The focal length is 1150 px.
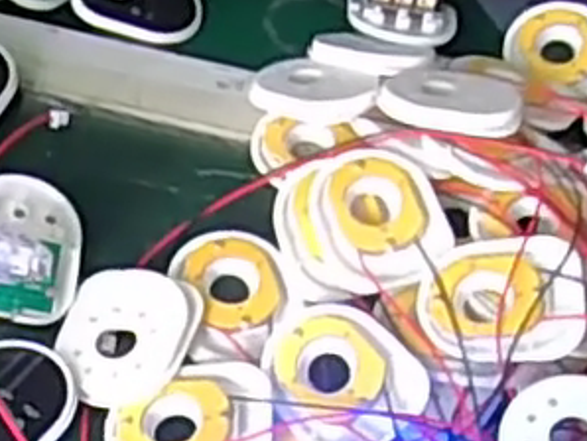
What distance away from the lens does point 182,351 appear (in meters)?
0.407

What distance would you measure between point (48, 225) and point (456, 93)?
168 millimetres

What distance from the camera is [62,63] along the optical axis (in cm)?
49.5

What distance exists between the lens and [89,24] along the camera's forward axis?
1.678ft

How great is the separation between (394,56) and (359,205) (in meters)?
0.086

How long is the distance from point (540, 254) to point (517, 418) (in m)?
0.063

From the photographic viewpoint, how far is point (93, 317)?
416mm

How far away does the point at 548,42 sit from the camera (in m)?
0.535

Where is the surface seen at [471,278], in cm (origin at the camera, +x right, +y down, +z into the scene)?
(6.5, 2.1, 41.8)

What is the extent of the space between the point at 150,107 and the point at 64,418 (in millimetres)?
154

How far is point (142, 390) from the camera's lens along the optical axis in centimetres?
39.8

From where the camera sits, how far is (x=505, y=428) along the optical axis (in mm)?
387

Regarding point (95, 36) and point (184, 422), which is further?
point (95, 36)

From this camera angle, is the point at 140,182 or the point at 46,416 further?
the point at 140,182

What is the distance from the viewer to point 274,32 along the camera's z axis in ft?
1.754

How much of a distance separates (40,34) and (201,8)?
0.076 meters

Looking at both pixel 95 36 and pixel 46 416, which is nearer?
pixel 46 416

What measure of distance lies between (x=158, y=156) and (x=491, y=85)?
0.137 meters

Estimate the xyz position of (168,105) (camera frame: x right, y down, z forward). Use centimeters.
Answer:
(-5.3, -4.8, 48.8)

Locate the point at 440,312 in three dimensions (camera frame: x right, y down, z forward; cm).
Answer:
(5.3, 3.3, 41.3)

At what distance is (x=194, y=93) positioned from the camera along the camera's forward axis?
493 millimetres
